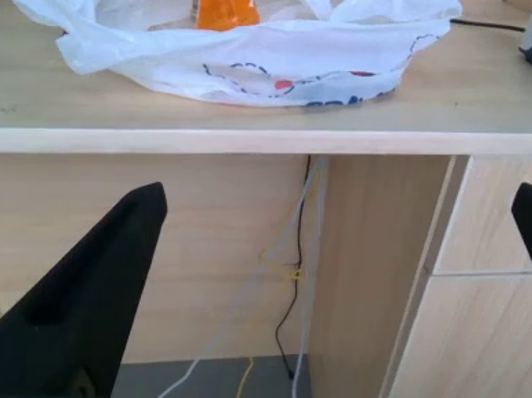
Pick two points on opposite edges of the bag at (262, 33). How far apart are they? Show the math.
True size ≈ 30.7 cm
Edges: (63, 33), (446, 33)
Apparent size = 446 - 63 = 383 px
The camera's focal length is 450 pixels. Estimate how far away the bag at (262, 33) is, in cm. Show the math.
Depth = focal length × true size / apparent size = 450 × 30.7 / 383 = 36.1 cm
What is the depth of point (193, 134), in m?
0.310
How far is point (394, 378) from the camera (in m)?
0.536
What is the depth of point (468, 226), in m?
0.396
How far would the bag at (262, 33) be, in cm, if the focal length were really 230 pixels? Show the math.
Depth = focal length × true size / apparent size = 230 × 30.7 / 383 = 18.4 cm
